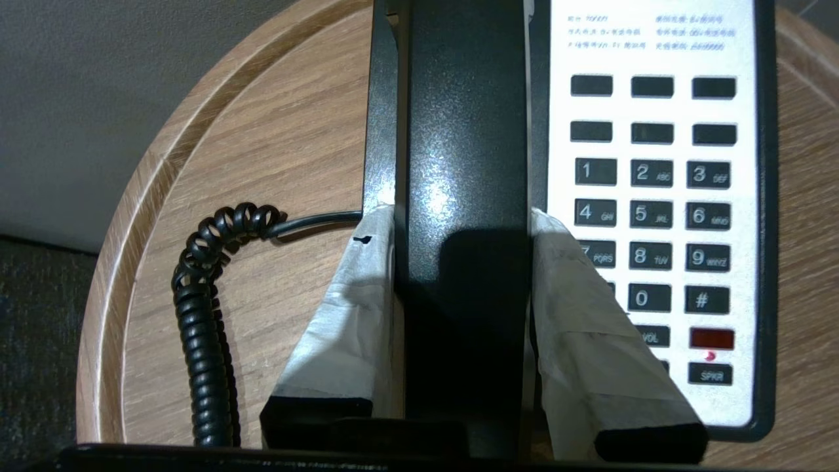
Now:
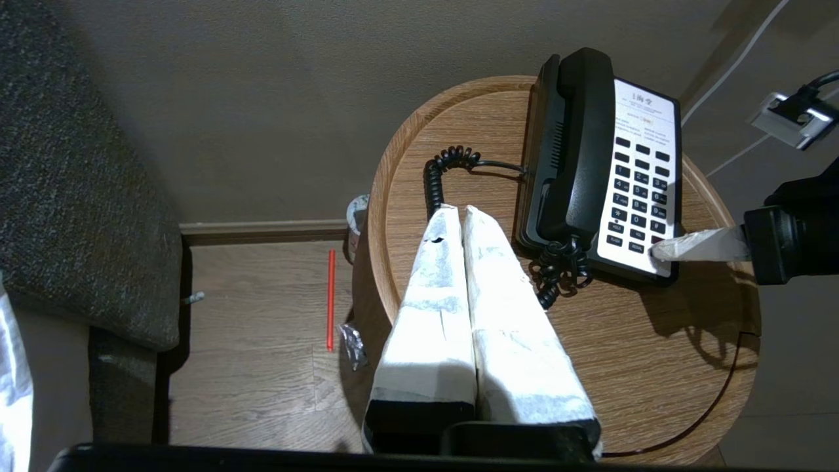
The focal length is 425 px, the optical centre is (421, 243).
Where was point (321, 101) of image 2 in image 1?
[148, 105]
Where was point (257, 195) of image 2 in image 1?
hidden
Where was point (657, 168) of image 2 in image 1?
[692, 133]
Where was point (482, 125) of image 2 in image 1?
[295, 124]
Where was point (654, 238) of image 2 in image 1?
[698, 334]
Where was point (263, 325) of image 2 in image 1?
hidden
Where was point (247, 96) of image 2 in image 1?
[43, 138]
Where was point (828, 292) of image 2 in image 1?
out of view
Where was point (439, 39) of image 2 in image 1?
out of view
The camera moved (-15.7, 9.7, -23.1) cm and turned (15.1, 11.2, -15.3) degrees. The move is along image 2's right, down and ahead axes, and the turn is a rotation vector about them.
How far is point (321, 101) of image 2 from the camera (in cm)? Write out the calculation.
Match in image 1: (148, 105)
Lens distortion: small
With the camera's turn undone = (148, 105) rotated by (-15.1, -11.2, 15.3) degrees = (79, 128)
Parallax in x = 79 - 321 = -242 px
Pixels from centre = 79 - 421 = -342 px
Depth = (focal length * move right - pixels from centre * move ahead) / parallax = (425 * (-15.7) - (-342) * (-23.1)) / (-242) = (-6672.5 - 7900.2) / (-242) = -14572.7 / (-242) = 60.2 cm
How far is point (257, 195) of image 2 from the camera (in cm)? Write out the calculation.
Match in image 1: hidden, so can't triangulate
Estimated depth ≈ 80.5 cm
